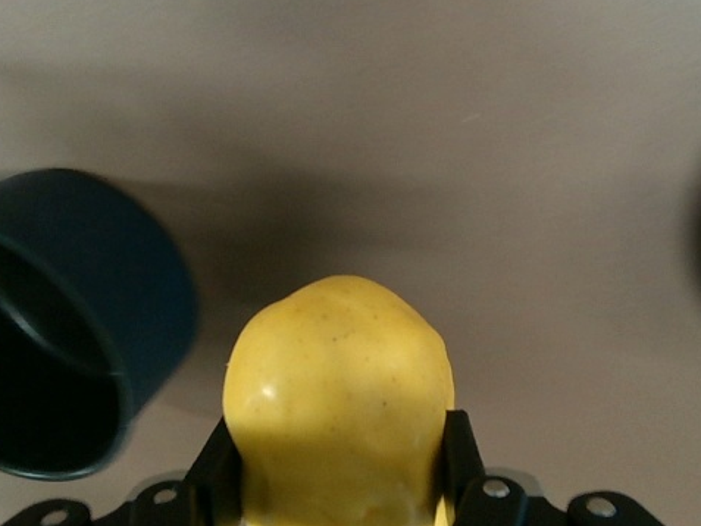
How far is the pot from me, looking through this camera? About 296 millimeters
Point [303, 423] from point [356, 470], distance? About 16 millimeters
